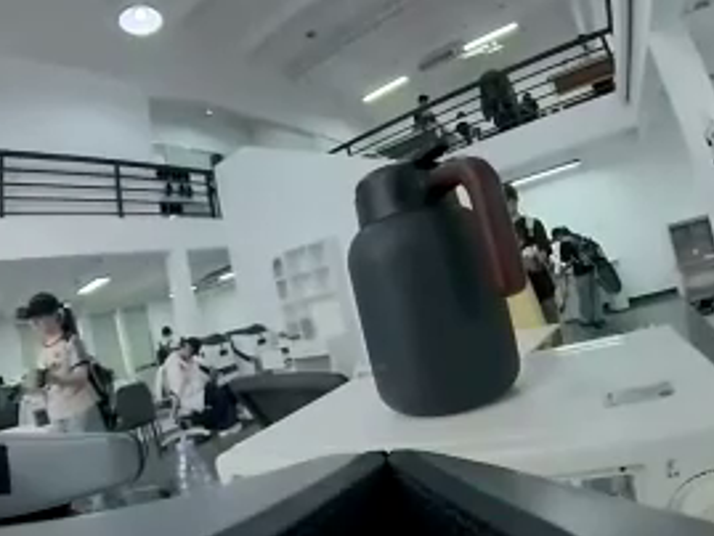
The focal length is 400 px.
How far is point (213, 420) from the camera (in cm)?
371.9
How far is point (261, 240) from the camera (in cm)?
503.1
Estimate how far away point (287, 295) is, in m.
4.83
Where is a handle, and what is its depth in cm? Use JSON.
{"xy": [471, 176], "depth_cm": 28.6}
